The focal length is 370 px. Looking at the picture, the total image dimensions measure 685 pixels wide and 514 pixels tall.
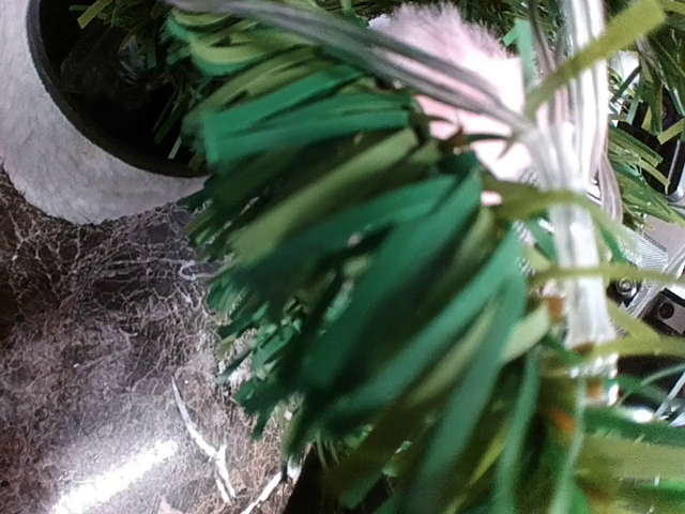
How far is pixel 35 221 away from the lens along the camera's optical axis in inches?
4.18

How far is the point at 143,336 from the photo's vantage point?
0.141 metres

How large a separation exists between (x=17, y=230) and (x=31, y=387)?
2.22 inches

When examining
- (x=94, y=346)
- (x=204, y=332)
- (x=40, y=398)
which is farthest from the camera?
(x=204, y=332)

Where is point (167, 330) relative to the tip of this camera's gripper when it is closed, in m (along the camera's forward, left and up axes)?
(0.060, 0.077, 0.022)

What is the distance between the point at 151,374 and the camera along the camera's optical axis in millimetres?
139

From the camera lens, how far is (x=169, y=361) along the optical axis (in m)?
0.149

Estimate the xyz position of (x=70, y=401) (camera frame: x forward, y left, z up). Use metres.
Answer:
(0.104, 0.097, -0.053)

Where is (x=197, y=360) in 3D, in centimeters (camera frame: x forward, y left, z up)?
(16.2, 6.5, -4.9)

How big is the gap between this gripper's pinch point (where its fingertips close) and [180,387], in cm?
9.2

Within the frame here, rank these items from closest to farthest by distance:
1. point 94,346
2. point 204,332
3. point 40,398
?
point 40,398
point 94,346
point 204,332

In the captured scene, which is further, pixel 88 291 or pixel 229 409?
pixel 229 409

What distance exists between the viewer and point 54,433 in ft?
0.311

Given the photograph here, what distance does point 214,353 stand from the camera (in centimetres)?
17.2

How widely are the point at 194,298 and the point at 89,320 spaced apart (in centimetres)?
5.7

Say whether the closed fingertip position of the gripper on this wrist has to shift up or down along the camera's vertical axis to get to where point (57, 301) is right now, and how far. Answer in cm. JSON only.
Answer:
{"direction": "up", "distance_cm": 3.8}

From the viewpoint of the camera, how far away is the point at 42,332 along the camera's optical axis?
10.2 centimetres

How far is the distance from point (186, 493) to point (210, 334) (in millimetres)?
79

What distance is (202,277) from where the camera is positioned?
17.7cm

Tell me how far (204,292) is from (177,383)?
4.8 cm

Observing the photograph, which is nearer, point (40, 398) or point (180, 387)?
point (40, 398)

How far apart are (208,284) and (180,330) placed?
0.030 meters

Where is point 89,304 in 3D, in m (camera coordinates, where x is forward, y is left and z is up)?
(0.121, 0.095, -0.018)

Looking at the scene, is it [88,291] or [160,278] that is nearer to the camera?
[88,291]

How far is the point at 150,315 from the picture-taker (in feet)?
0.479

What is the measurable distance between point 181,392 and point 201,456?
33 millimetres
